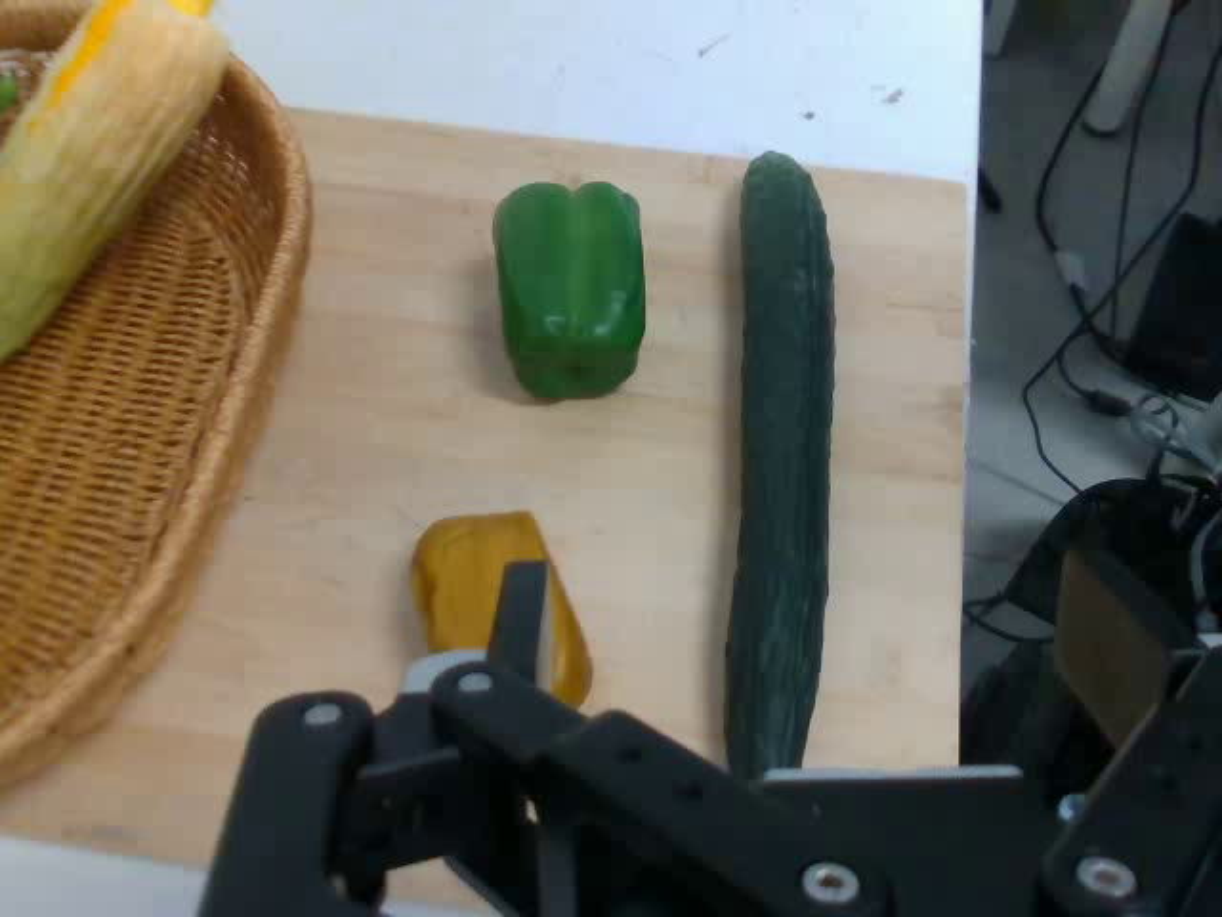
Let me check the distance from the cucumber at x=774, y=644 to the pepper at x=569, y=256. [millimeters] 172 mm or so.
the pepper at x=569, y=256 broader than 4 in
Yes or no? no
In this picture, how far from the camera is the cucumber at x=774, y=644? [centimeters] Around 41.3 cm.
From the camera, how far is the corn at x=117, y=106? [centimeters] 45.6 cm, roughly.
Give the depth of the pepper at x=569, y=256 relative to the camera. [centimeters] 46.1 cm, roughly.
